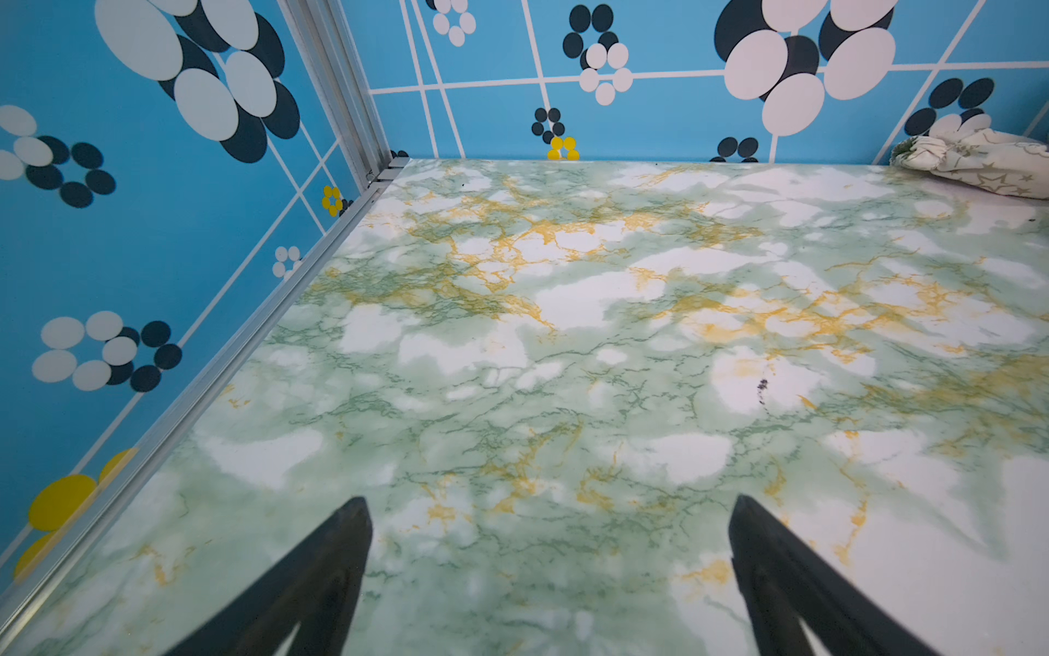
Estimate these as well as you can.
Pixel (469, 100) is 4.8 cm above the work surface.
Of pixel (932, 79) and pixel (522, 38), pixel (932, 79) is lower.
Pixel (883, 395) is 0.0 cm above the work surface.
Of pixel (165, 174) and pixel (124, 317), pixel (165, 174) is higher.
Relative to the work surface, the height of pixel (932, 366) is 0.0 cm.
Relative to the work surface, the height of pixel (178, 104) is 10.9 cm.
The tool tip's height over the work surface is 8.4 cm.
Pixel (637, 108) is 3.5 cm above the work surface.
